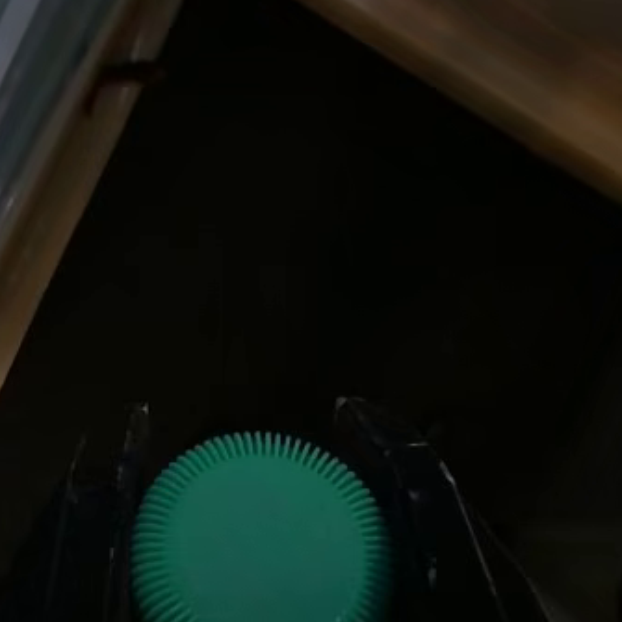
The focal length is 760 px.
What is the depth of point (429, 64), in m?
0.582
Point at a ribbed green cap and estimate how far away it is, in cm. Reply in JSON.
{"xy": [262, 563], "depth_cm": 7.6}
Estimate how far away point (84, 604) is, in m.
0.068
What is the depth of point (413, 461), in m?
0.085
